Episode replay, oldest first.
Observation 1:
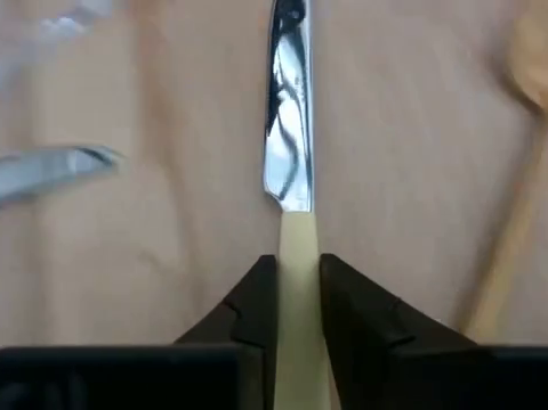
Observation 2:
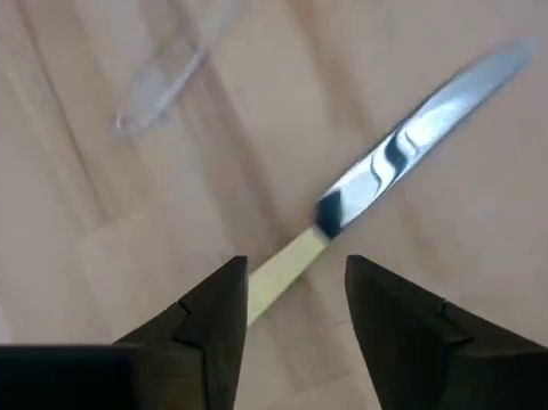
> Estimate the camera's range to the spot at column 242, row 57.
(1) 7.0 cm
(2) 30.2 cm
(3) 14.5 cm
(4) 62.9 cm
3
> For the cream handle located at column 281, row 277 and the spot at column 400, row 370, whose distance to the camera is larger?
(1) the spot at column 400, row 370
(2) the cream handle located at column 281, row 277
2
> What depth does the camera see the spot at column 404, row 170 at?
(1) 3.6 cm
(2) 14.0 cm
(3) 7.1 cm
2
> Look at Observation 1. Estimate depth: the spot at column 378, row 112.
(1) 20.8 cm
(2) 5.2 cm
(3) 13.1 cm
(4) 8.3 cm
3
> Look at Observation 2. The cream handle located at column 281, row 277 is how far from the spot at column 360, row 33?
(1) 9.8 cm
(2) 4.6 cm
1
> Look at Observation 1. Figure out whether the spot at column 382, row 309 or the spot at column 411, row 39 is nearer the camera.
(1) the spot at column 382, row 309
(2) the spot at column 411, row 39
1
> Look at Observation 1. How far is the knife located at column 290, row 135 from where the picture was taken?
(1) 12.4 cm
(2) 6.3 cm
1
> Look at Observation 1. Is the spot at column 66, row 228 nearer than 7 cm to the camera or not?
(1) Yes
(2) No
2
